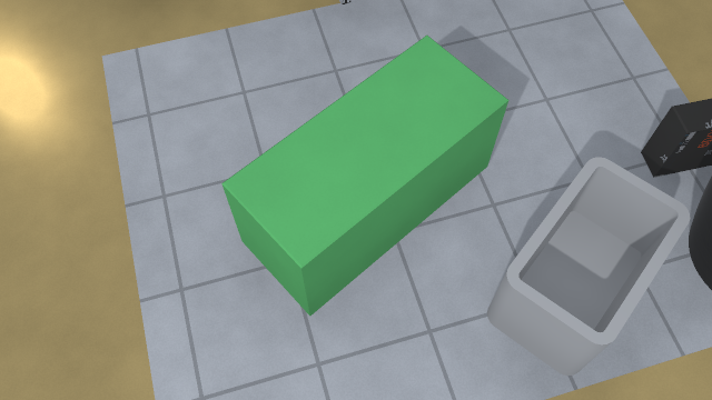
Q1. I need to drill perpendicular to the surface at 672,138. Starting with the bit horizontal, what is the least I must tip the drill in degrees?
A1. About 0 deg

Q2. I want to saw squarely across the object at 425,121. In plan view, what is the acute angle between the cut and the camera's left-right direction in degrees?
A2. About 48 deg

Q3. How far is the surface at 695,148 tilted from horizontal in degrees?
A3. About 90 deg

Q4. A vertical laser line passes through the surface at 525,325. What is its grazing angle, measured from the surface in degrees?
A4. About 0 deg

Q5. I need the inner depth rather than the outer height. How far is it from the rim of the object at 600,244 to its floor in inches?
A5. About 1.8 inches

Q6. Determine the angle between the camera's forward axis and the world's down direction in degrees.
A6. About 29 deg

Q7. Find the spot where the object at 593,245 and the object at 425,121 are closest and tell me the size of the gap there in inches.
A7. About 1.8 inches

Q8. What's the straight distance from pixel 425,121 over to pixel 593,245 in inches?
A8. About 4.5 inches

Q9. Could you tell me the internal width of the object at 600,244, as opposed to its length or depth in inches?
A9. About 1.6 inches

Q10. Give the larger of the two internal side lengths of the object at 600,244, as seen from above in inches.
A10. About 2.9 inches

